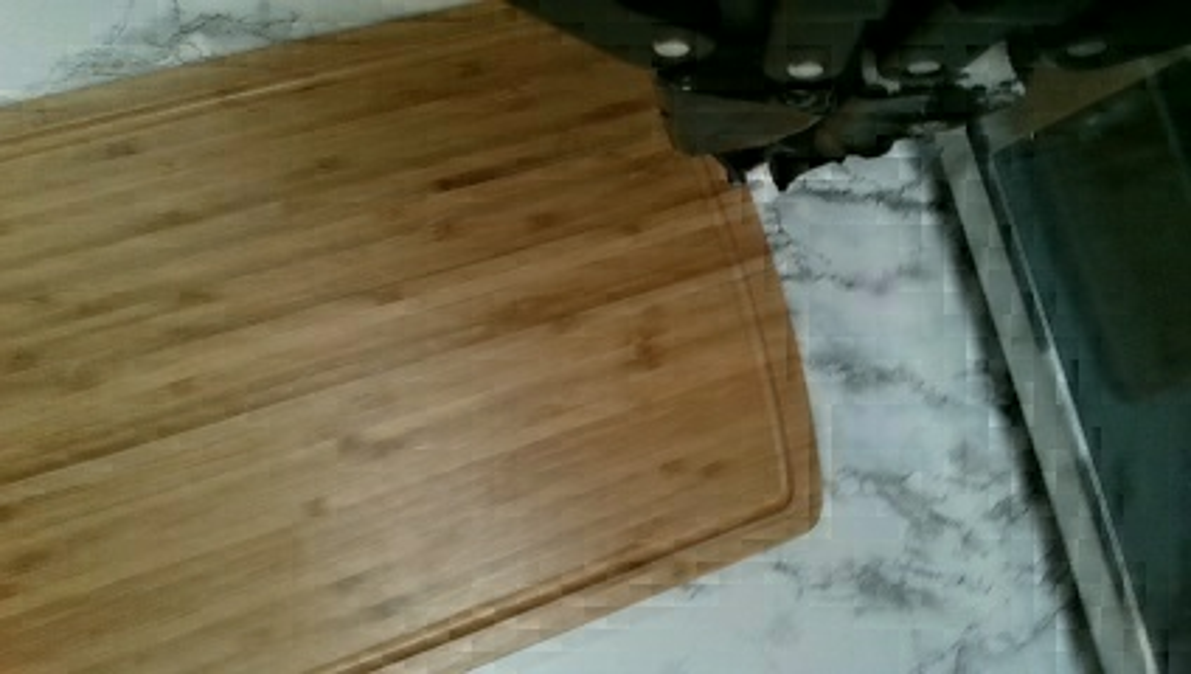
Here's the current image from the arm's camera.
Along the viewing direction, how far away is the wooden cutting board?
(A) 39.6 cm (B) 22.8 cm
A

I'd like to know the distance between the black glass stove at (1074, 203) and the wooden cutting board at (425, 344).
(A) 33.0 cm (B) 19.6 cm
A

